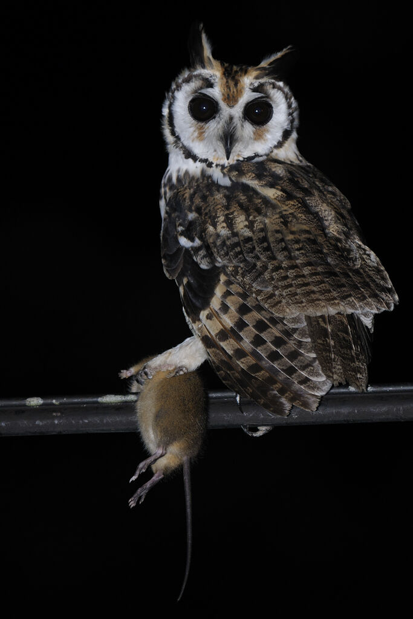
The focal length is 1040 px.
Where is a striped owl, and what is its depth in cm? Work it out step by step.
Pixel: (260, 242)
Opposite edges: (198, 29), (309, 410)
Span in pixels = √((309 - 198)² + (410 - 29)²) = 397 px
Physical span ≈ 33.9 cm
Distance from the camera = focal length × physical span / span in pixels = 1040 × 33.9 / 397 = 88.8 cm
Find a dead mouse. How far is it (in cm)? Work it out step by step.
Pixel: (170, 430)
Opposite edges: (151, 358), (179, 599)
Span in pixels = √((179 - 151)² + (599 - 358)²) = 243 px
Physical span ≈ 20.1 cm
Distance from the camera = focal length × physical span / span in pixels = 1040 × 20.1 / 243 = 86.0 cm
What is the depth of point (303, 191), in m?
0.93
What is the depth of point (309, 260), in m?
0.86
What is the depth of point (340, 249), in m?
0.89
